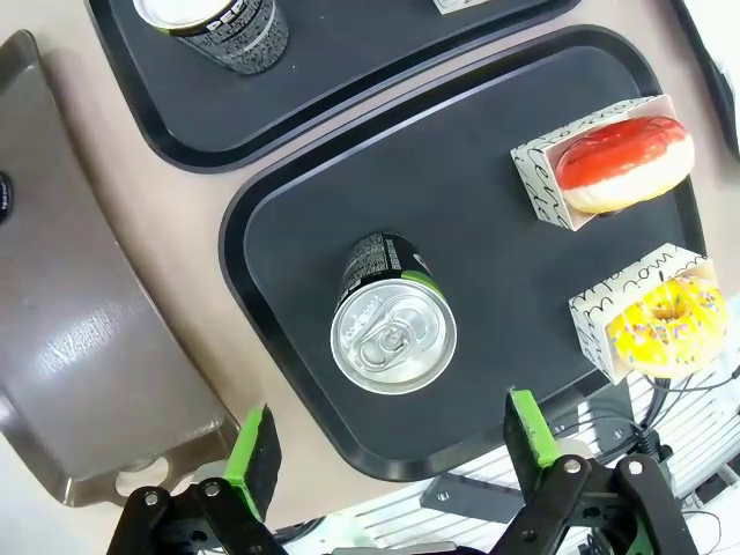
Behind the surface at (222, 44), at a greater camera distance, sits the surface at (382, 224), by 108 millimeters.
Depth-wise, of the surface at (676, 179) and the surface at (622, 361), the nearer is the surface at (676, 179).
Taking depth into account, the surface at (676, 179) and the surface at (193, 212) are 299 millimeters apart.
In camera coordinates, the surface at (471, 56) has a depth of 242 millimeters.
The Euclidean distance from the surface at (471, 56) to the surface at (272, 186) measures 158 millimeters.
From the lens, the surface at (193, 212) is about 269 millimeters away.
The surface at (272, 186) lies at roughly 264 millimeters from the camera.
